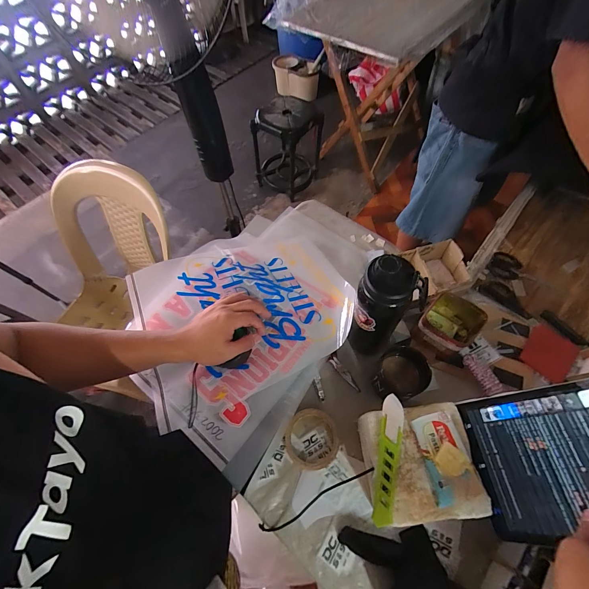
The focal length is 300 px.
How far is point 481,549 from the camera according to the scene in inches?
17.58

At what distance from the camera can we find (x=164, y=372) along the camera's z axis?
19.07 inches

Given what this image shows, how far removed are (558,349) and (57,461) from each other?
0.768 meters

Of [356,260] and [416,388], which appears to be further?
[356,260]

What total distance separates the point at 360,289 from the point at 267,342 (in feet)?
0.583

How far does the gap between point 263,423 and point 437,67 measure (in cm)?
264.6

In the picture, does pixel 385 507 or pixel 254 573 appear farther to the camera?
pixel 254 573

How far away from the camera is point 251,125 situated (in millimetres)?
1494

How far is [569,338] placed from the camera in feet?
1.961

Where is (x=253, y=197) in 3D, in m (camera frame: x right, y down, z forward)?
(-0.253, -0.599, 1.814)

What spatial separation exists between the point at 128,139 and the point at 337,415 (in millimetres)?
2562

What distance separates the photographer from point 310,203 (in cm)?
77.9

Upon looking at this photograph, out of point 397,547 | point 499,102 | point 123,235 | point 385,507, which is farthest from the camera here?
point 123,235

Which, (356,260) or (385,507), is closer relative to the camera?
(385,507)

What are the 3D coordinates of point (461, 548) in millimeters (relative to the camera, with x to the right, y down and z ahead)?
(253, 385, 457)

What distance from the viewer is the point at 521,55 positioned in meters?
0.636

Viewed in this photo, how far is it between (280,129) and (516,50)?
1.079 meters

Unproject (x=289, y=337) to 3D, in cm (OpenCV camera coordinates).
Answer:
(-0.9, 7.3, 50.2)

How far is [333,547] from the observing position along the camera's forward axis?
458mm

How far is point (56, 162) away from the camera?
7.015ft

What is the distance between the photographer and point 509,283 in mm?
688

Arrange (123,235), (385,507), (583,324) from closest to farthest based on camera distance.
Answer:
(385,507) < (583,324) < (123,235)

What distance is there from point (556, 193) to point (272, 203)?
131.8 cm
